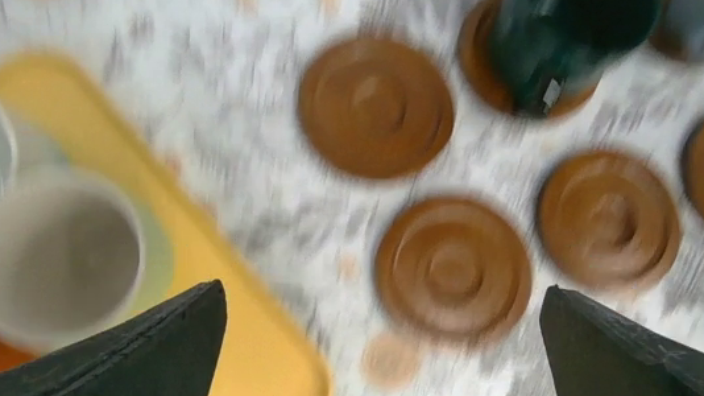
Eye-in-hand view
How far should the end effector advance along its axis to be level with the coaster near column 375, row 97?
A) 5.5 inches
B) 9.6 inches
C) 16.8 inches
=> B
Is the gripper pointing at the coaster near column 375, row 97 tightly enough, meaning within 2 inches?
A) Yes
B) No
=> B
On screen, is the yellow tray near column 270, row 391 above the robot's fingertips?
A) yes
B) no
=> B
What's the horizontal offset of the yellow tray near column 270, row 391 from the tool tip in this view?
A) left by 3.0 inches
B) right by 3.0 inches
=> A
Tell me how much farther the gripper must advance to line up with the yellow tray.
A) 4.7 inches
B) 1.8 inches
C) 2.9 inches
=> C
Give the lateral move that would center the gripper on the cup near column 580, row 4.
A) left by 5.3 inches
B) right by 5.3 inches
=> B
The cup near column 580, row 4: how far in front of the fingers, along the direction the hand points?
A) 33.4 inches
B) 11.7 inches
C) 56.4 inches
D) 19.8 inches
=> B
